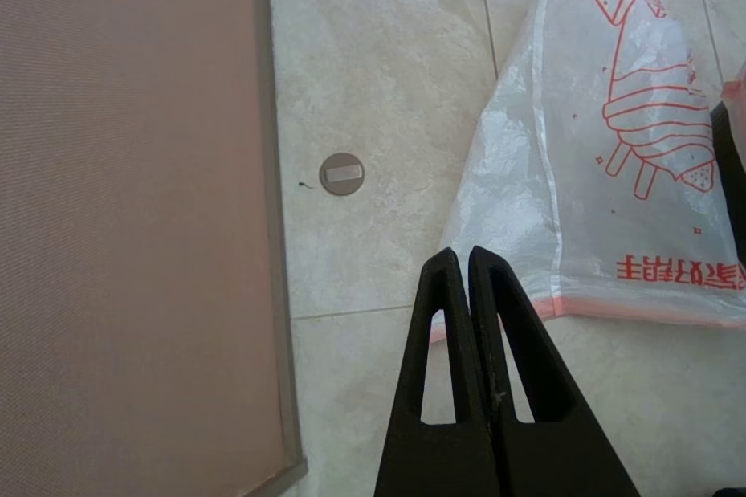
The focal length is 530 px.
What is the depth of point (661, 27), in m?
0.51
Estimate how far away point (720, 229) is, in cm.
49.9
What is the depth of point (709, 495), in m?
0.61
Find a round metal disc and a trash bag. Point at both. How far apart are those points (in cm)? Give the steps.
Round metal disc: at (340, 168), depth ≈ 70.1 cm
Trash bag: at (590, 196), depth ≈ 57.5 cm
Difference in the image plane ≈ 29.8 cm
Depth difference = 70.1 - 57.5 = 12.6 cm
Total distance = √(difference in the image plane² + depth difference²) = √(29.8² + 12.6²) = 32.4 cm
